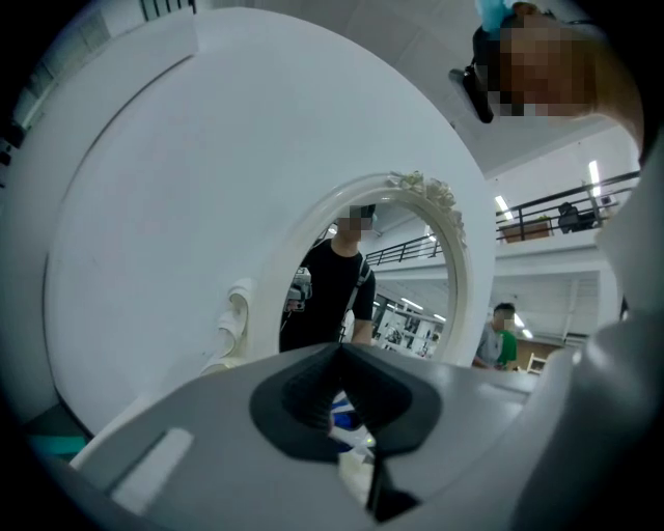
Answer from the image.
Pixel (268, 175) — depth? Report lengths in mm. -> 257 millimetres.
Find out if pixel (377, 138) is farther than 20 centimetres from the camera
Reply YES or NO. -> YES.
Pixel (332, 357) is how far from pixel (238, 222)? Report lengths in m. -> 0.261 metres.
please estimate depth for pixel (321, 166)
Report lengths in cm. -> 28.4 centimetres.
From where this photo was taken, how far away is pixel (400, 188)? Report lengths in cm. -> 31.5 centimetres.
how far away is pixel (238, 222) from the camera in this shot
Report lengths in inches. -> 9.6 inches.
